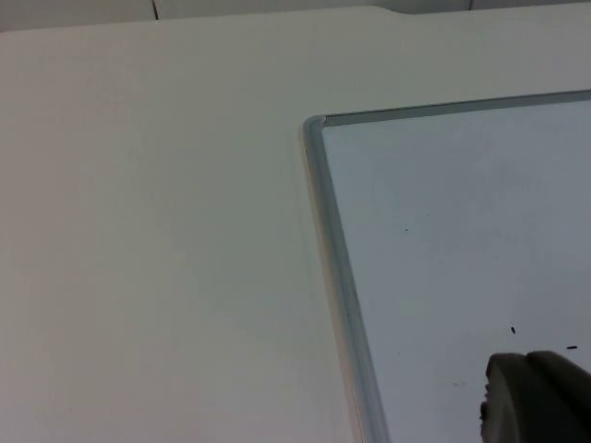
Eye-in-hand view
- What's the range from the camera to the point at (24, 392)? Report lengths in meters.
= 0.396
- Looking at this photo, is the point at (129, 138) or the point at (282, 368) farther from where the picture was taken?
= point at (129, 138)
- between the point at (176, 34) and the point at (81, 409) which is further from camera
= point at (176, 34)
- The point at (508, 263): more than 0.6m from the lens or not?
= No
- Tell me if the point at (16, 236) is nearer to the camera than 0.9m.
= Yes
